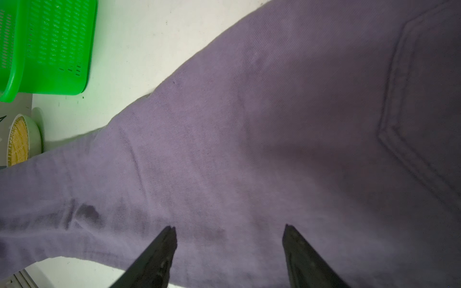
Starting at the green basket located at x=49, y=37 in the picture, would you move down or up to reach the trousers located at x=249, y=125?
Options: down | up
down
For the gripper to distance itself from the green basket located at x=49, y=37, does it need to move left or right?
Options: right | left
right
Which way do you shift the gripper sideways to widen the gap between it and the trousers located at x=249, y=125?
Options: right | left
left
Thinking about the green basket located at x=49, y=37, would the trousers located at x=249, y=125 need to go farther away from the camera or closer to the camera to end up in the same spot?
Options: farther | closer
farther
